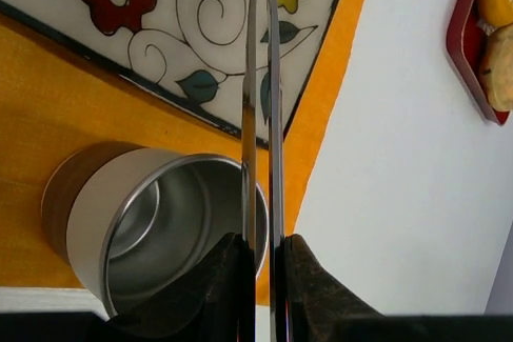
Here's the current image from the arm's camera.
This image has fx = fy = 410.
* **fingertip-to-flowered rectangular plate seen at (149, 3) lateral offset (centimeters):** left 5.7
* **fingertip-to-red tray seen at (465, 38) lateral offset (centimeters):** right 22.6
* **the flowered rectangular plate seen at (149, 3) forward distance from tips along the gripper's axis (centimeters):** 11.2
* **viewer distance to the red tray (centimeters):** 48.3
